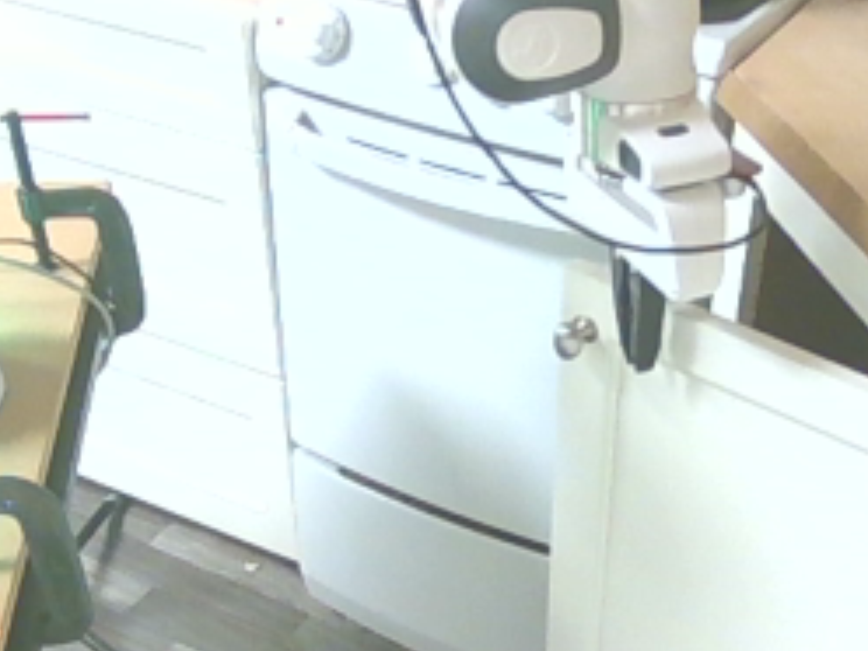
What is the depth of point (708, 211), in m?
0.920
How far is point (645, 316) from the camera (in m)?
1.038
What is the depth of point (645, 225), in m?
0.959
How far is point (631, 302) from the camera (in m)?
1.033
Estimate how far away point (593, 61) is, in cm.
87.9
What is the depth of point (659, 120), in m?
0.928
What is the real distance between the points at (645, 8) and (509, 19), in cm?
9.7
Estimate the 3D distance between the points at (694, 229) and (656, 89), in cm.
9.7
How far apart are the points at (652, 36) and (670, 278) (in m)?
0.159
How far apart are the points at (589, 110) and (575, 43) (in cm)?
7.8
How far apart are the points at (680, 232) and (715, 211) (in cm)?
2.9
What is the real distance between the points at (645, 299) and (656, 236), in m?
0.088
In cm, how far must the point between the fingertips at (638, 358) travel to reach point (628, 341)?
2.2
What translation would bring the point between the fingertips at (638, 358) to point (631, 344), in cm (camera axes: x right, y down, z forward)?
-0.7, -0.9, -2.1
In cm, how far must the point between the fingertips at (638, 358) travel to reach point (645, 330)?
3.3
